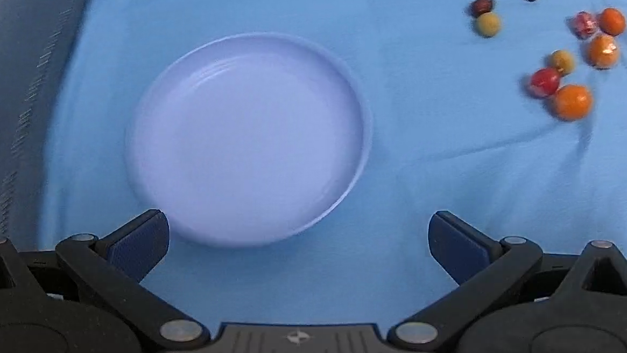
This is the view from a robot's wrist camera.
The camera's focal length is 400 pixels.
The true width of the round plate at (184, 102) is 19.6 cm.
